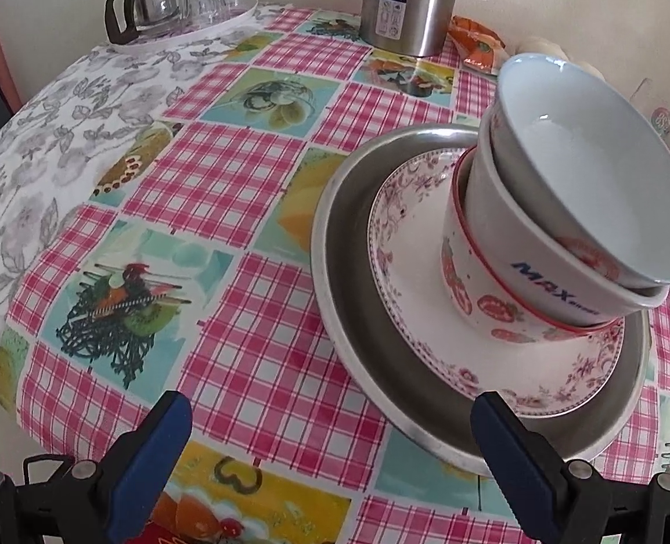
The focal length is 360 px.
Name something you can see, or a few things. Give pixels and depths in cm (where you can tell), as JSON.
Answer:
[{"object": "top white bowl", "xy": [598, 176], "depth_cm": 12.6}, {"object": "bottom bowl", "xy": [493, 303], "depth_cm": 14.3}, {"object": "floral-rimmed plate", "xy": [406, 303], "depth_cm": 18.6}, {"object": "steel plate", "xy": [348, 327], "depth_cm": 15.5}, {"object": "small glass pot", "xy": [154, 1]}]

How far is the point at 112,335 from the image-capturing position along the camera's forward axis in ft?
0.65

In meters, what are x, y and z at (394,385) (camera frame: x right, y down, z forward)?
(0.025, 0.048, 0.144)

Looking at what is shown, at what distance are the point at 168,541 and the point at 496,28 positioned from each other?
757 millimetres

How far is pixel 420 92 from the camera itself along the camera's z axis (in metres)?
0.37

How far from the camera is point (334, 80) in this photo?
0.37 metres

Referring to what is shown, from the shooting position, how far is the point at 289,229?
255 millimetres

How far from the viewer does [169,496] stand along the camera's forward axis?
15.7cm

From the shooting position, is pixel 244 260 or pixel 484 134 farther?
pixel 244 260

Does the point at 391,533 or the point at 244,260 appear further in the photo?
the point at 244,260

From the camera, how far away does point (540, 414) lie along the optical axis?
0.14 metres

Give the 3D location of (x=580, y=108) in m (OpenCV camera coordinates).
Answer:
(0.122, -0.083, 0.132)

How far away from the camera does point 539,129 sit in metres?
0.14

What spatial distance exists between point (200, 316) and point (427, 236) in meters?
0.15

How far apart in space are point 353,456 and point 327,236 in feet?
0.39

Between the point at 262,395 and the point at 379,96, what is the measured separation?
1.056ft

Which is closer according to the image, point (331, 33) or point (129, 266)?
point (129, 266)

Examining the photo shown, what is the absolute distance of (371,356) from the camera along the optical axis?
0.491ft
